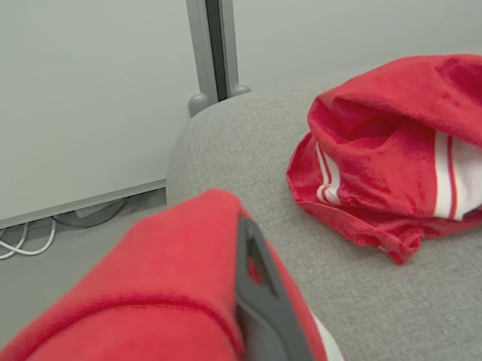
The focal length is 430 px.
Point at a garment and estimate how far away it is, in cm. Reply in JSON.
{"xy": [450, 141], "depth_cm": 26.0}
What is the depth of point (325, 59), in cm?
79.3
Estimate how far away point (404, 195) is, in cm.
25.2
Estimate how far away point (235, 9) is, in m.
0.696
